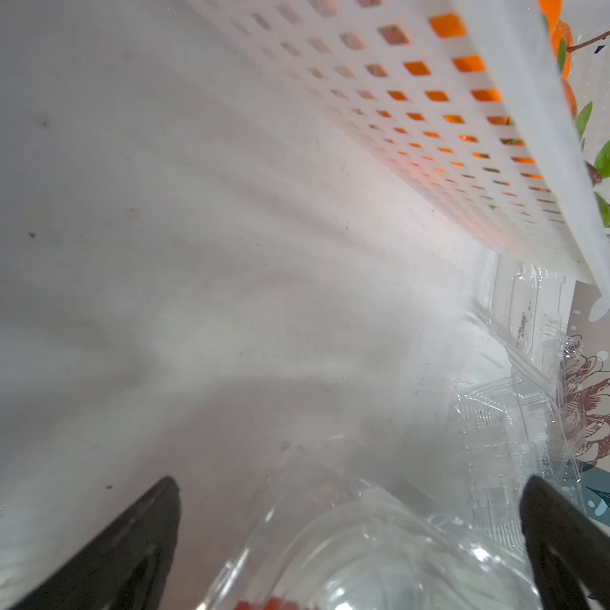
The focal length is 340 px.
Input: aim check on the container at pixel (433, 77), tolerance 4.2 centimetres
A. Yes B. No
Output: B.
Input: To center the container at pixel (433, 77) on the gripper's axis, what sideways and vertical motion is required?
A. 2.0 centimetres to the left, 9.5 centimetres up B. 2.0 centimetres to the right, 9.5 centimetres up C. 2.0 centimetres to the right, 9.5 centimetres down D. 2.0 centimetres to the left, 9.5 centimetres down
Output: B.
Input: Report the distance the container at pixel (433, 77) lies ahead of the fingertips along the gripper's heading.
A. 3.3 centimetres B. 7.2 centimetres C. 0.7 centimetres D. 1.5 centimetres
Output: A.
